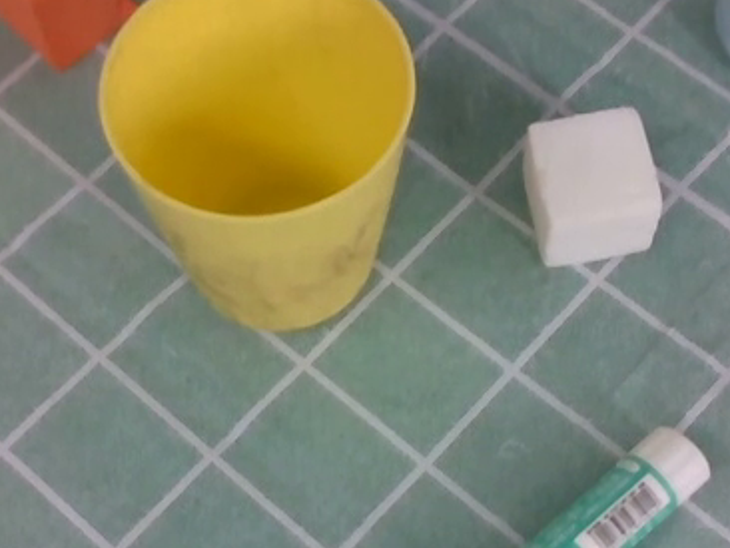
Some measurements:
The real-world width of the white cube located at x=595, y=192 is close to 3.6 cm.
